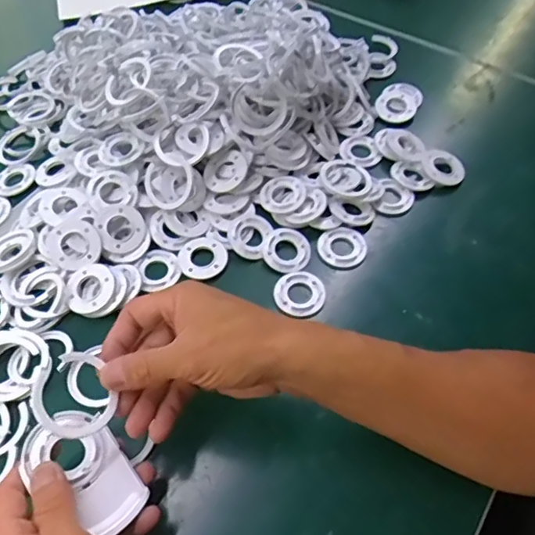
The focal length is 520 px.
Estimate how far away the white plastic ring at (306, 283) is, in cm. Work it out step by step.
Edges: (273, 294), (325, 294)
True size ≈ 4.6 cm
Apparent size = 325 − 273 = 52 px
Depth = focal length × true size / apparent size = 520 × 4.6 / 52 = 46.0 cm
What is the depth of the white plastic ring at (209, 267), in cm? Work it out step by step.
Edges: (177, 257), (228, 257)
True size ≈ 4.6 cm
Apparent size = 228 − 177 = 51 px
Depth = focal length × true size / apparent size = 520 × 4.6 / 51 = 46.9 cm
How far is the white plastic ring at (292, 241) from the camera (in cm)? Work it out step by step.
Edges: (261, 250), (310, 250)
True size ≈ 4.5 cm
Apparent size = 310 − 261 = 49 px
Depth = focal length × true size / apparent size = 520 × 4.5 / 49 = 47.8 cm
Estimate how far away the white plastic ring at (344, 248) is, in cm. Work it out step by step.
Edges: (316, 248), (367, 248)
True size ≈ 4.7 cm
Apparent size = 367 − 316 = 51 px
Depth = focal length × true size / apparent size = 520 × 4.7 / 51 = 47.9 cm
